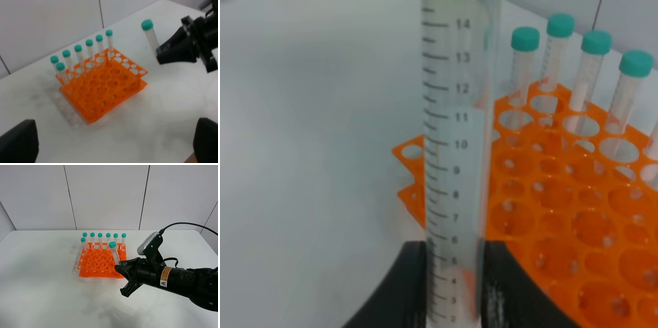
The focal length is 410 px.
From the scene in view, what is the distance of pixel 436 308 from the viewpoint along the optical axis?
0.362 feet

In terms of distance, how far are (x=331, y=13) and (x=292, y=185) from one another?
0.345 meters

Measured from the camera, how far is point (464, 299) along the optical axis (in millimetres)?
108

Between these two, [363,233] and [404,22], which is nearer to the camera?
[363,233]

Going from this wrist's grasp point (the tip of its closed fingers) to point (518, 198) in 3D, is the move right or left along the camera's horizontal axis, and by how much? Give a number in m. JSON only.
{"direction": "right", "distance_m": 0.053}

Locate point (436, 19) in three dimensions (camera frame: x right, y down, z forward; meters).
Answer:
(0.000, -0.030, 0.084)

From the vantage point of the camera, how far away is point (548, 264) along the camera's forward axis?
26.9 cm

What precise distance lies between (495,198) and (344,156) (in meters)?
0.164

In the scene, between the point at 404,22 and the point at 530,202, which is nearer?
the point at 530,202

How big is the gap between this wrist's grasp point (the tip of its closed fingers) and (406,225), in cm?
22.1

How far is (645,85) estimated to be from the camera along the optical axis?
18.75 inches

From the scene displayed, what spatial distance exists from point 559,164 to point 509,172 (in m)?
0.038

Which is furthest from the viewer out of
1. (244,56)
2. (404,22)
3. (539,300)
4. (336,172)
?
(404,22)

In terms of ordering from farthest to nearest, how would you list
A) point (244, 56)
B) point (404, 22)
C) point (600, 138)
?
point (404, 22)
point (244, 56)
point (600, 138)

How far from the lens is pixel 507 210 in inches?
11.82

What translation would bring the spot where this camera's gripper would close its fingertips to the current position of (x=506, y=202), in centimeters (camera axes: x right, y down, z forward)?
(4.5, -0.5, 17.8)

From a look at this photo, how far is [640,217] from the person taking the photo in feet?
0.950

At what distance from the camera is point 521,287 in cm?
8.9

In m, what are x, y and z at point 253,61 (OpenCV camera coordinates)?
(-0.225, -0.129, 0.510)

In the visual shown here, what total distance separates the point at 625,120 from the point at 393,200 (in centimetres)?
19.8

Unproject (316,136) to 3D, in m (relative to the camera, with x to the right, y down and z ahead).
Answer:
(-0.121, -0.030, 0.413)

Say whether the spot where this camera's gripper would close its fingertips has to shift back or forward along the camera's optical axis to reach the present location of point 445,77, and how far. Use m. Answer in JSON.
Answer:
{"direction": "back", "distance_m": 0.032}

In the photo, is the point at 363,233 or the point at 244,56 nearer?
the point at 363,233

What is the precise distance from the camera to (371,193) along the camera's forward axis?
14.24 inches

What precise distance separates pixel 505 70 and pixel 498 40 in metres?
0.079

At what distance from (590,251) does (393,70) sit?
13.18 inches

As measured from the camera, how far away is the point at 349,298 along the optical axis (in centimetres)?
29.1
